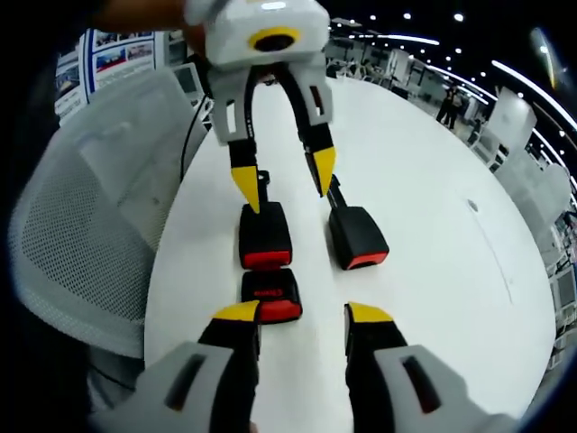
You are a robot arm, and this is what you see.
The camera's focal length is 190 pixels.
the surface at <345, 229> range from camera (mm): 193
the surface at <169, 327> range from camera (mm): 133
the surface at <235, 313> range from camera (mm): 88
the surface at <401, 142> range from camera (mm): 427
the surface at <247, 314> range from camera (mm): 89
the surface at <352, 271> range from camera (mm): 193
